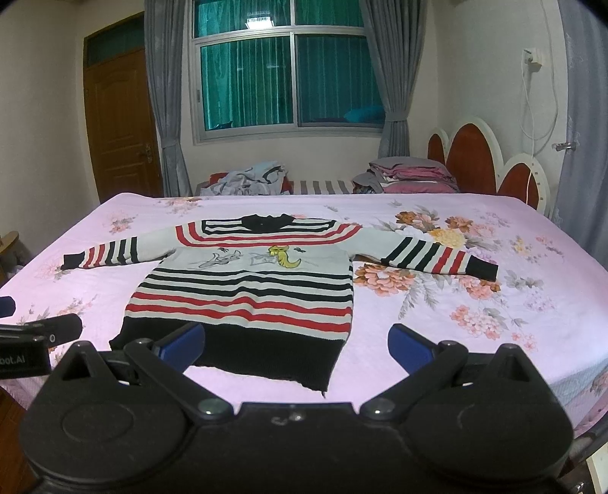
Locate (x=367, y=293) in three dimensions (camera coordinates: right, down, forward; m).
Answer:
(0.130, 0.064, 0.523)

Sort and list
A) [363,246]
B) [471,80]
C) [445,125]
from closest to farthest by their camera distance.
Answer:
[363,246] → [471,80] → [445,125]

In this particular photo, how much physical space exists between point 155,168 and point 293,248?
220.4cm

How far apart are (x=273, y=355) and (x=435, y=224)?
25.33 inches

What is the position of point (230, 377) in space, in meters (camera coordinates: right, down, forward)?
(-0.095, 0.164, 0.360)

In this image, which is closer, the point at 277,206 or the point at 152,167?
the point at 277,206

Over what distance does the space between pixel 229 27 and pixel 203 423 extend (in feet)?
8.89

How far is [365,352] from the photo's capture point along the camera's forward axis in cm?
39.4

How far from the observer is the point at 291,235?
74.8 centimetres

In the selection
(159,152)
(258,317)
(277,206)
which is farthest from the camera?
(159,152)

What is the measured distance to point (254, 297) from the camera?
0.51 metres

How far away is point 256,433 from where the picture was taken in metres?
0.05

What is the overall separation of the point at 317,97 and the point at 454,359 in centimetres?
247.6

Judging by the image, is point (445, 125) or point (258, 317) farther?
point (445, 125)

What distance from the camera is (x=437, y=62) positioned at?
70.40 inches

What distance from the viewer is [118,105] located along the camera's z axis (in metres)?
1.97

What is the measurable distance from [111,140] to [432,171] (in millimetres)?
2755

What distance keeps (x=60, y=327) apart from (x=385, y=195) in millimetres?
1040

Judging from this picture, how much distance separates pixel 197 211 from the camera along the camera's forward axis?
3.031 feet

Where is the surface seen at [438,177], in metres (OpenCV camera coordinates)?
(0.793, -0.465, 1.426)

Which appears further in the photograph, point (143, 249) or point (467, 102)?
point (467, 102)

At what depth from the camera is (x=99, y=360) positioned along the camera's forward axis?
2.60 inches

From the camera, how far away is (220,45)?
184.7 cm
